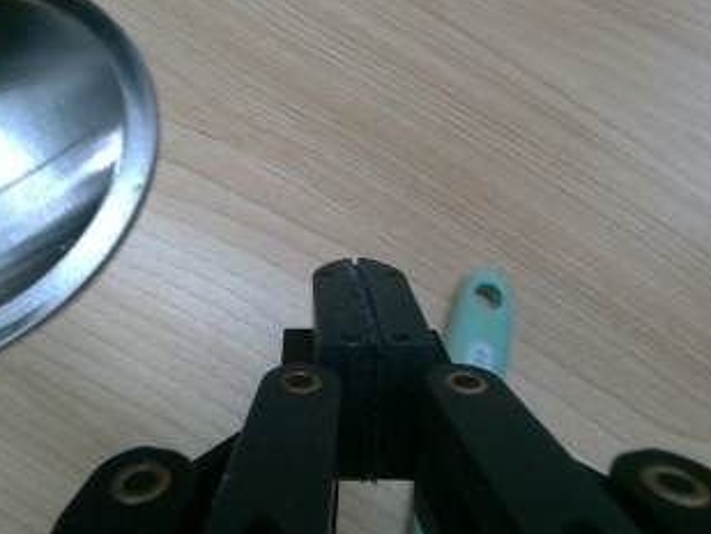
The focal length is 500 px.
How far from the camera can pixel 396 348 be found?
0.078m

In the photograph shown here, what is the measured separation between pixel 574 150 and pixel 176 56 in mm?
137

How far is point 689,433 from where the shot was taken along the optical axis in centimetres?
14.5

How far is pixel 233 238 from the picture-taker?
14.5 centimetres

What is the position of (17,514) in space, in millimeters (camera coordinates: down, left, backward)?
(60, 82, -112)

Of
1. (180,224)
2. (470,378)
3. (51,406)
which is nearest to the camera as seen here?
(470,378)

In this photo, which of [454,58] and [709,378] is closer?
[709,378]

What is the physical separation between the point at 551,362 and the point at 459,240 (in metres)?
0.043

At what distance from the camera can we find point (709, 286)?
16.2 cm

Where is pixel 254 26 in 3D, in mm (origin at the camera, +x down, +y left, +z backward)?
(-85, 36, -173)

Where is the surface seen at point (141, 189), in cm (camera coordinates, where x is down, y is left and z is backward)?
(-2.3, 6.4, -14.5)

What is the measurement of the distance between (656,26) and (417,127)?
10.8 cm

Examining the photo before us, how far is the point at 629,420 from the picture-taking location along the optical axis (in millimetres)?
143

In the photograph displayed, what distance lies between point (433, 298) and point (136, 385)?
86 mm

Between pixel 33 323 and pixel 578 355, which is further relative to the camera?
pixel 578 355

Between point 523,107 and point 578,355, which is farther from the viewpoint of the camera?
point 523,107

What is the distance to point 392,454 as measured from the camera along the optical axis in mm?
81

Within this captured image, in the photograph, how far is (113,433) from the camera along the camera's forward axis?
122 millimetres

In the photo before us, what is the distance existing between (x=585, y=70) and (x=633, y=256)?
0.235 ft

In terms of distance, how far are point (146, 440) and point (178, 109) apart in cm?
10.2

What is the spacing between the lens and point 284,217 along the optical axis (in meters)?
0.150

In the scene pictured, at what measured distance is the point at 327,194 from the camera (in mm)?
154

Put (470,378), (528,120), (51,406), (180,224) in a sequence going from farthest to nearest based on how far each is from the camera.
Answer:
(528,120)
(180,224)
(51,406)
(470,378)
